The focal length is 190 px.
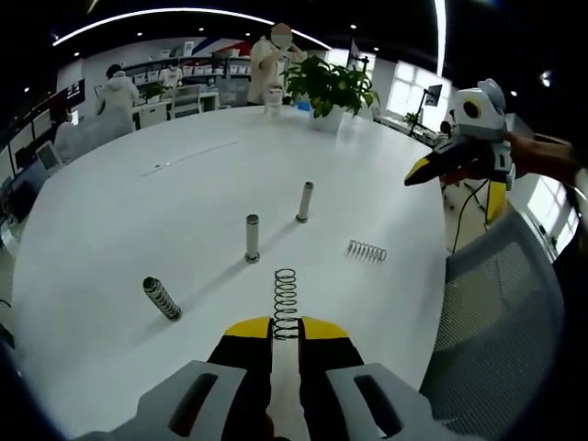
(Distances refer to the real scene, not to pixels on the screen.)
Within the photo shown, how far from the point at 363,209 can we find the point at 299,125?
1.979 ft

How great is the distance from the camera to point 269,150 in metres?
0.470

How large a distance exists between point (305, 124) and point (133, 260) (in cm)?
83.8

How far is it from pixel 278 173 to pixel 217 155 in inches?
6.59

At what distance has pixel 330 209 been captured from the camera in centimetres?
30.6

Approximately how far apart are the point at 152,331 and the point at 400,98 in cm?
596.0

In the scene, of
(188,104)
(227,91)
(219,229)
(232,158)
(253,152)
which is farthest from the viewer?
(188,104)

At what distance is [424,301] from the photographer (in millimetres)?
193

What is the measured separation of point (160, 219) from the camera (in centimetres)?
24.0

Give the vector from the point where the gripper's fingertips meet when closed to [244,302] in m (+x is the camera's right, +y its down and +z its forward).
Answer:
(-0.046, 0.012, 0.060)

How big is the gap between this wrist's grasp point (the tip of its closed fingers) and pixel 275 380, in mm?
67

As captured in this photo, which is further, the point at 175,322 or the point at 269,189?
the point at 269,189

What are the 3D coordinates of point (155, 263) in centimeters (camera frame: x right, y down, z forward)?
(-15.7, 3.9, 18.7)

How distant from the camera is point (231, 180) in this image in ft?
1.098

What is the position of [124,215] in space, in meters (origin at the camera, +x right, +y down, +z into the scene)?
(-0.269, -0.023, 0.232)

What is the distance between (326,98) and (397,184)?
1.431 feet

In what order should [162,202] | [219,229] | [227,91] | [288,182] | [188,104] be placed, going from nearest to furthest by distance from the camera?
[219,229] < [162,202] < [288,182] < [227,91] < [188,104]

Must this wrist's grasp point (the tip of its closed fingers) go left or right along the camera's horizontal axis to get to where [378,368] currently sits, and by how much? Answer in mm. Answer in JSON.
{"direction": "right", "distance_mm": 29}

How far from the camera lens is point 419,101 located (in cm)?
339.9

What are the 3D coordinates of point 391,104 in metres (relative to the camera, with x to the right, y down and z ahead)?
(2.792, -3.417, 3.929)

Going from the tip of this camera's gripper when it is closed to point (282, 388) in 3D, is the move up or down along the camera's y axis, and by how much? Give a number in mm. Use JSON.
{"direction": "down", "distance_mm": 71}

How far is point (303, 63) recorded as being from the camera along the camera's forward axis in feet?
1.907

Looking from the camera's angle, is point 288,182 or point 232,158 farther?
point 232,158

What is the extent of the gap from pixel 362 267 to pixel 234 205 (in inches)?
7.88

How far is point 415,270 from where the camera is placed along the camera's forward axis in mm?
231

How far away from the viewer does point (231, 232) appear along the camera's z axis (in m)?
0.241
